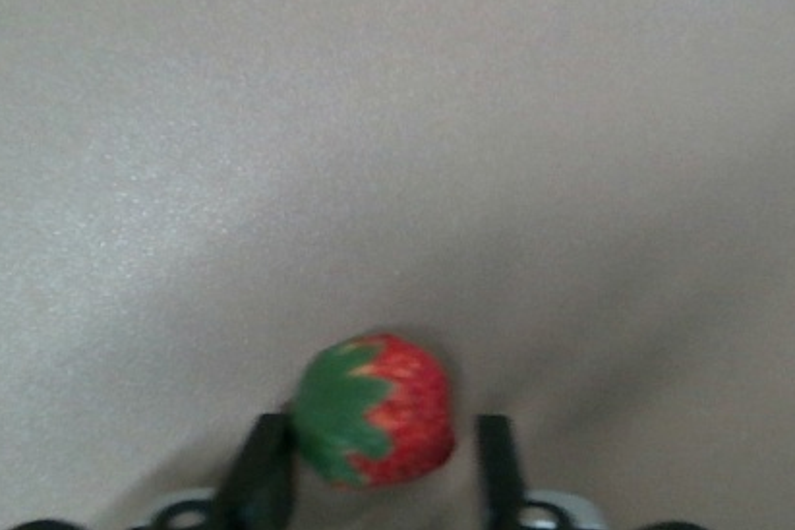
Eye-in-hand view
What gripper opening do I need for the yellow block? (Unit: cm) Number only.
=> not in this picture
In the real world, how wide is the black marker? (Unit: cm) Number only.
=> not in frame
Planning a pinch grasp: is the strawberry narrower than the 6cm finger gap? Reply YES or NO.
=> YES
